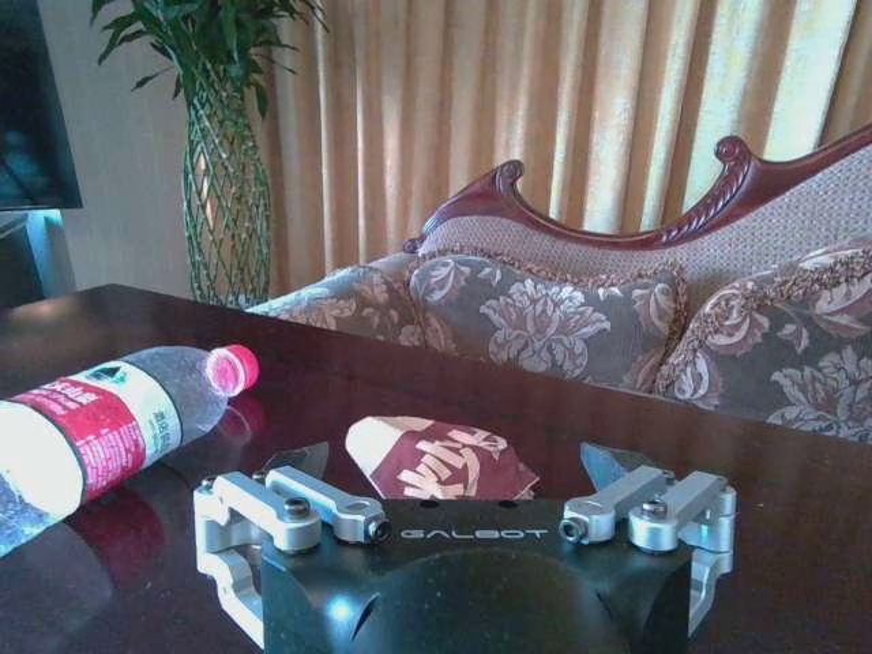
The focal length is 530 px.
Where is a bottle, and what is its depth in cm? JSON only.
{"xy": [102, 421], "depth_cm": 25.1}
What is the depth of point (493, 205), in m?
1.58
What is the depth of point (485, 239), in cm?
153.9
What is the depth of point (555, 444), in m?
0.32
